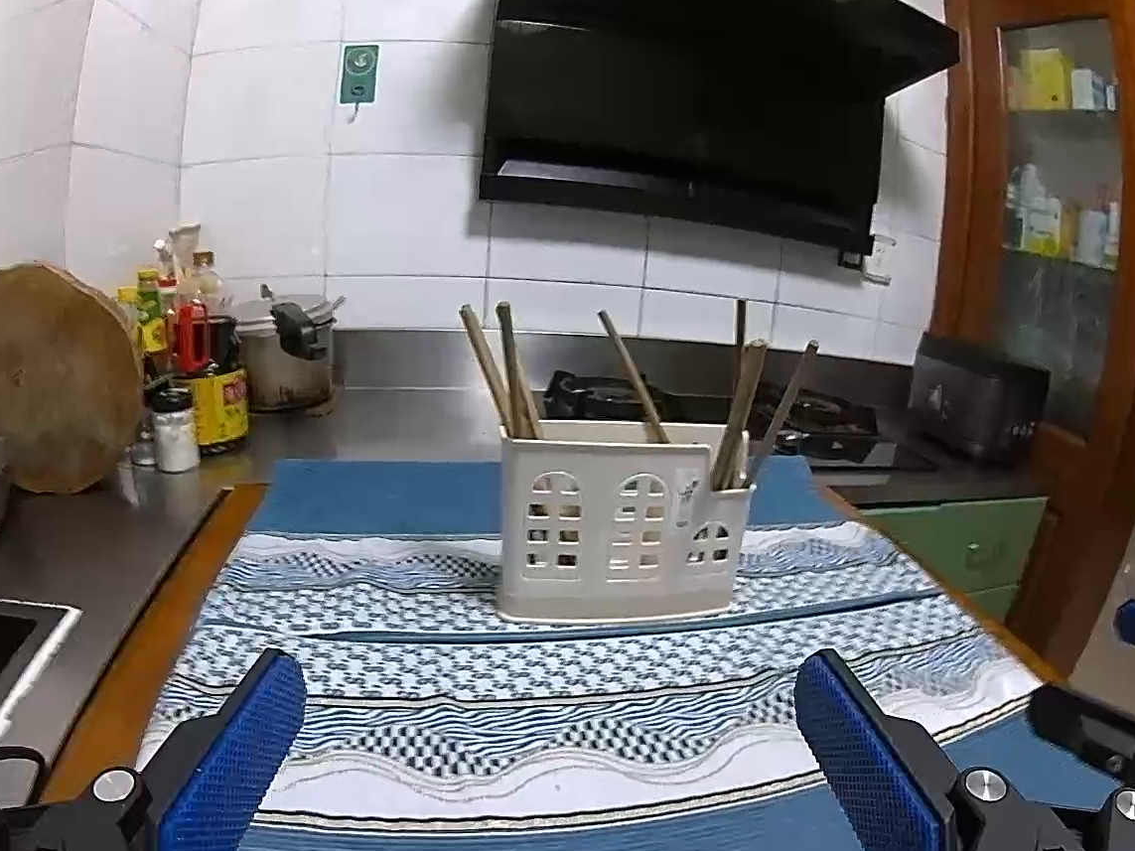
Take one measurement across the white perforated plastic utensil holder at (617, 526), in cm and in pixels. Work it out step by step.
True span: about 15.6 cm
Edges: (622, 620), (628, 422)
Span in pixels = sqrt((628 - 622)^2 + (620 - 422)^2) = 198 px
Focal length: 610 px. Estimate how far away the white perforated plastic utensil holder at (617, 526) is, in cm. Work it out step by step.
Depth = focal length * true span / span in pixels = 610 * 15.6 / 198 = 48.1 cm
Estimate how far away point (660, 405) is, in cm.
102.0
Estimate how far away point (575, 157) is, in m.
1.06
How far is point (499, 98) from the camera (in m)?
0.97
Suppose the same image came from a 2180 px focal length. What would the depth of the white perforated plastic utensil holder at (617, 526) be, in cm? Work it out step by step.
Depth = focal length * true span / span in pixels = 2180 * 15.6 / 198 = 171.8 cm
